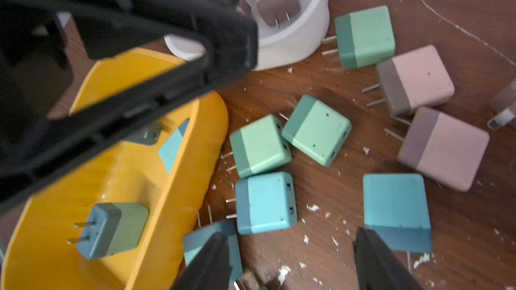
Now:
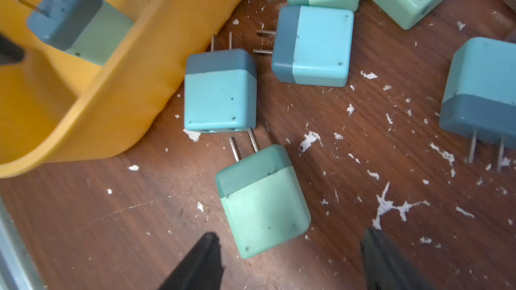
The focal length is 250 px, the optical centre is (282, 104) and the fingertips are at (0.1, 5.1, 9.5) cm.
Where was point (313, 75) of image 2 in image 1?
[266, 230]
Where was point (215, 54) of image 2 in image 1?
[200, 231]
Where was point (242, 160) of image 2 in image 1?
out of view
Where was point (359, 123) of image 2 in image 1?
[315, 250]
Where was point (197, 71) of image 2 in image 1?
[190, 248]
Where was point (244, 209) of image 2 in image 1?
out of view
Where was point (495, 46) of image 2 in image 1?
[380, 180]
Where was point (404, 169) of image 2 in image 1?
[356, 282]
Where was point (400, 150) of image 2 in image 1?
[349, 266]
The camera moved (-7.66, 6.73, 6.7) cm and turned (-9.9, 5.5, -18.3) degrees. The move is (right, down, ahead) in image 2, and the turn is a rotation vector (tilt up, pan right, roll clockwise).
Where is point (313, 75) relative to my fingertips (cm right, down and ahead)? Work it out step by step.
Same point in image 1: (266, 230)
Lens distortion: small
With the camera's turn undone = (266, 230) rotated by (9.9, -5.5, 18.3) degrees = (213, 168)
Shift in x = 213 − 313 = -100 px
Pixels from centre = 213 − 282 = -69 px
Depth = (focal length × move right − pixels from centre × move ahead) / shift = (250 × (-7.66) − (-69) × 6.7) / (-100) = (-1915 − (-462.3)) / (-100) = -1452.7 / (-100) = 14.5 cm
Right of the camera = (x − centre x) × depth / focal length = (313 − 282) × 14.5 / 250 = 1.8 cm
Down from the camera = (y − centre y) × depth / focal length = (75 − 104) × 14.5 / 250 = -1.7 cm
Offset = (right, down, depth) − fingertips = (1.8, -1.7, 14.5) − (0.1, 5.1, 9.5) = (1.7, -6.8, 5.0) cm
Is that point where the fingertips would close? no
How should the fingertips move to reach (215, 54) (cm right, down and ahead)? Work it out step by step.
Same point in image 1: (200, 231)
Lens distortion: small, but non-square pixels can throw off triangulation
Estimated depth ≈ 16.3 cm
Right of the camera ≈ -4.4 cm
Down from the camera ≈ -3.1 cm
Offset = (right, down, depth) − fingertips = (-4.4, -3.1, 16.3) − (0.1, 5.1, 9.5) = (-4.5, -8.2, 6.8) cm
Is that point where the fingertips would close? no
